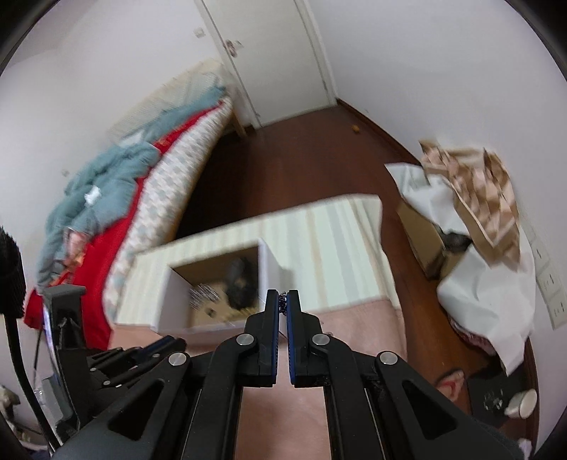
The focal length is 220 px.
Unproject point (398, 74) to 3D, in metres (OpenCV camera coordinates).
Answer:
(0.567, -0.807, 0.714)

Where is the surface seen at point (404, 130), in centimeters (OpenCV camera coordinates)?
(67.9, -61.5, 96.4)

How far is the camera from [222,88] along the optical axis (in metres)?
1.599

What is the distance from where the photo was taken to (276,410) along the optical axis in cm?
21.1

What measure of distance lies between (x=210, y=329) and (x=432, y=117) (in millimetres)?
1039

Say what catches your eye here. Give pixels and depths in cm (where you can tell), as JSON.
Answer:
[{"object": "silver chain", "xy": [283, 305]}, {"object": "box", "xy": [177, 293], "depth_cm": 33.3}]

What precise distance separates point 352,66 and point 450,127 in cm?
107.0

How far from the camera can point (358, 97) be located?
1.400 metres

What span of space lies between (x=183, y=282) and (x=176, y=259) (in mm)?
118

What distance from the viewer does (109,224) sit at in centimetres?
61.9

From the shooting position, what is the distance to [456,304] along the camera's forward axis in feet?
1.496

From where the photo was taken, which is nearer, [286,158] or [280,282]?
[280,282]

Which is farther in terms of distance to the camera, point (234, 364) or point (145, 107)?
point (145, 107)

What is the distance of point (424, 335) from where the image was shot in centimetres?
54.6

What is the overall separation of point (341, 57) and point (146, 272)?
1917 millimetres

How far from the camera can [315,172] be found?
1262mm

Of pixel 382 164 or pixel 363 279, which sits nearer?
pixel 363 279

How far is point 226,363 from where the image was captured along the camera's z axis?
0.063 meters
